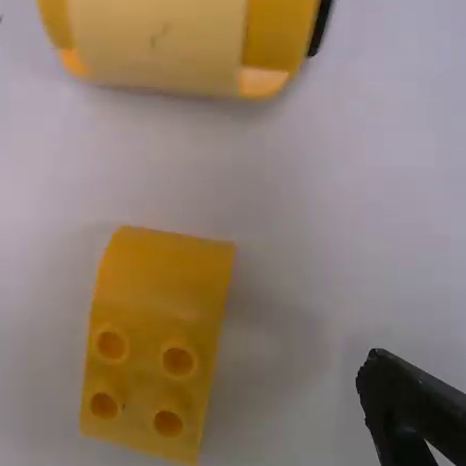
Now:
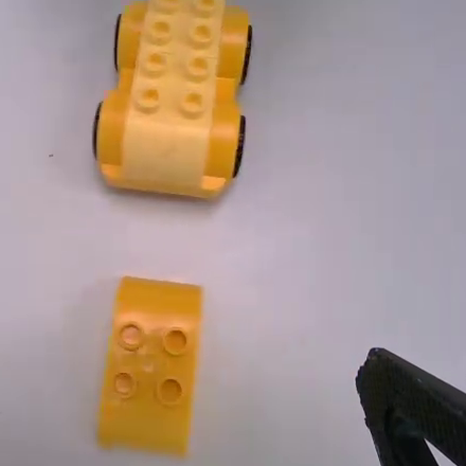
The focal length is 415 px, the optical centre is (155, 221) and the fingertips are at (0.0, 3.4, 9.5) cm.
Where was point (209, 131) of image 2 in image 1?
out of view
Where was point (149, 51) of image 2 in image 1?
out of view
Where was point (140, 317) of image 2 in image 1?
[132, 307]
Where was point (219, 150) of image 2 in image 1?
[273, 12]
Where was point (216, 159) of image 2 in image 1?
[265, 34]
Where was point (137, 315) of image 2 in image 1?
[128, 303]
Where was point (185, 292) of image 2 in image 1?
[205, 257]
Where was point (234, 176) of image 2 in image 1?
[309, 55]
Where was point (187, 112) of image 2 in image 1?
out of view
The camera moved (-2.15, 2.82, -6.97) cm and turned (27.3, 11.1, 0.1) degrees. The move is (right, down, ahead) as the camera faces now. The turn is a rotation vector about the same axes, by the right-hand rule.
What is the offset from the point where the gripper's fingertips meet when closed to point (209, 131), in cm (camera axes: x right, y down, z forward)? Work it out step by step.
Match in image 1: out of view, so can't triangulate
Estimated depth ≈ 15.2 cm
Right of the camera = (x − centre x) × depth ÷ focal length = (209 − 155) × 15.2 ÷ 415 = 2.0 cm
Down from the camera = (y − centre y) × depth ÷ focal length = (131 − 221) × 15.2 ÷ 415 = -3.3 cm
Offset = (right, down, depth) − fingertips = (2.0, -3.3, 15.2) − (0.0, 3.4, 9.5) = (2.0, -6.7, 5.7) cm
Between the fingers? no
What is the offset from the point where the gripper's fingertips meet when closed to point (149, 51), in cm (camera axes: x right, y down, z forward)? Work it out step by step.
Match in image 1: out of view, so can't triangulate
Estimated depth ≈ 16.1 cm
Right of the camera = (x − centre x) × depth ÷ focal length = (149 − 155) × 16.1 ÷ 415 = -0.2 cm
Down from the camera = (y − centre y) × depth ÷ focal length = (51 − 221) × 16.1 ÷ 415 = -6.6 cm
Offset = (right, down, depth) − fingertips = (-0.2, -6.6, 16.1) − (0.0, 3.4, 9.5) = (-0.2, -10.0, 6.6) cm
Between the fingers? no
